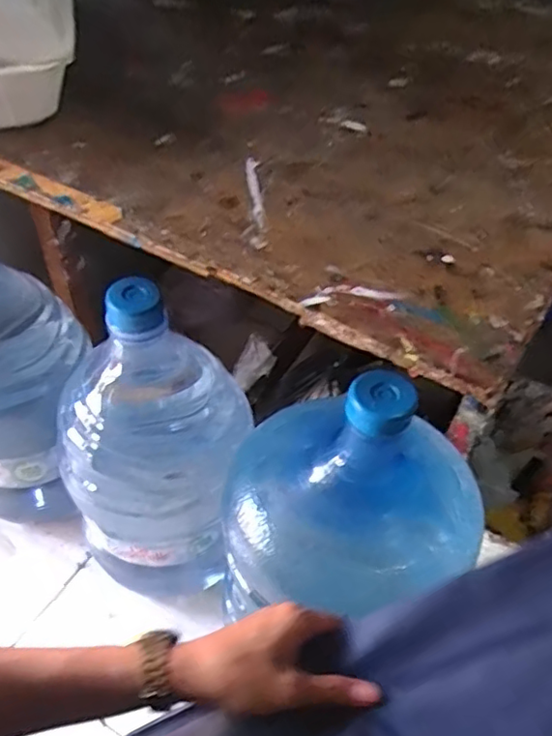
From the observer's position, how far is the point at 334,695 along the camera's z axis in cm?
38.7

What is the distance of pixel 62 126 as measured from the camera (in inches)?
19.13

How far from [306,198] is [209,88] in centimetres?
17.5

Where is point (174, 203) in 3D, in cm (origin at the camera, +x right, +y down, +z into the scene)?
(-6.9, -10.2, 42.3)

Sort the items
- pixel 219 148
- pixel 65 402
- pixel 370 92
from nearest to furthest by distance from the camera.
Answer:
pixel 219 148
pixel 370 92
pixel 65 402

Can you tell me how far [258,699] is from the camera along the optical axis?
37.0 centimetres

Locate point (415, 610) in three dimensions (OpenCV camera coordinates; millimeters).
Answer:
(97, 172, 413)

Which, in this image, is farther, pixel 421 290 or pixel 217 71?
pixel 217 71

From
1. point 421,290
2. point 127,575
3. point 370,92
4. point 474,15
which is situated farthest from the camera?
point 127,575

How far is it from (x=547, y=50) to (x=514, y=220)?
0.863 ft

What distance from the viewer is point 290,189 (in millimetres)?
441

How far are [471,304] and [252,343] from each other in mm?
692

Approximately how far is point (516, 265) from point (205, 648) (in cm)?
31.1

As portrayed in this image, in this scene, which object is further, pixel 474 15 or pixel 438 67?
pixel 474 15

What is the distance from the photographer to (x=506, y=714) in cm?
37.0

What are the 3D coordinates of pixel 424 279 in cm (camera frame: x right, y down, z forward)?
(8.6, -4.7, 38.5)

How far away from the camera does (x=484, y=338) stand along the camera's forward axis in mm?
354

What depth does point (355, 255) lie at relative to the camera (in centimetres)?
39.6

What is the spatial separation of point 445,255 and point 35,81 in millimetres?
296

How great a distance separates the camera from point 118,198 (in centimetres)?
43.0

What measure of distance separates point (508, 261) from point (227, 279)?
17.0 cm

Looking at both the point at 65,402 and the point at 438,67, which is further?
the point at 65,402

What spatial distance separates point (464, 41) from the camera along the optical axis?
624mm
